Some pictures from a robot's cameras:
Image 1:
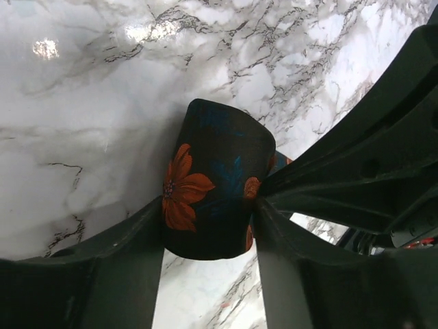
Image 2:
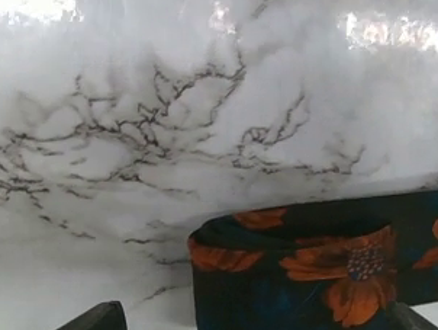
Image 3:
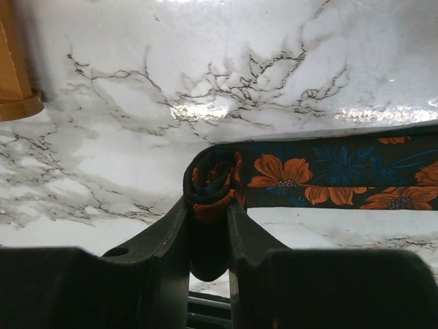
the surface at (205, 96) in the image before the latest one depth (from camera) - 7.8 inches
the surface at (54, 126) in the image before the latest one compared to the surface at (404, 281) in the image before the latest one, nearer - The surface at (54, 126) in the image before the latest one
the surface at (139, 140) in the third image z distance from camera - 7.7 inches
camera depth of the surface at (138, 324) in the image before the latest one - 8.1 inches
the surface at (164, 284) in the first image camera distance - 6.9 inches
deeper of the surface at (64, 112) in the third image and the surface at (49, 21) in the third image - The surface at (64, 112) in the third image
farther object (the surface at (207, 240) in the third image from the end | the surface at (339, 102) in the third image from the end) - The surface at (339, 102) in the third image from the end
